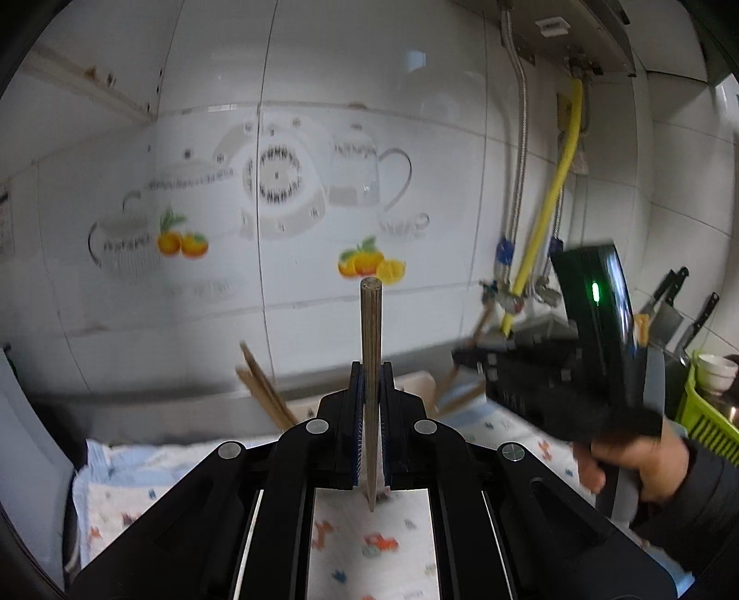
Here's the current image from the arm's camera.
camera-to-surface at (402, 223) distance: 37.7 centimetres
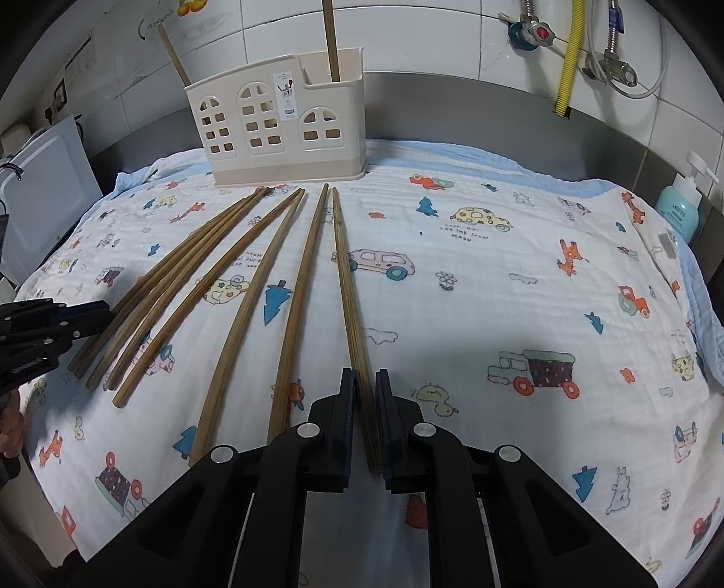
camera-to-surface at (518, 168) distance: 30.0 centimetres
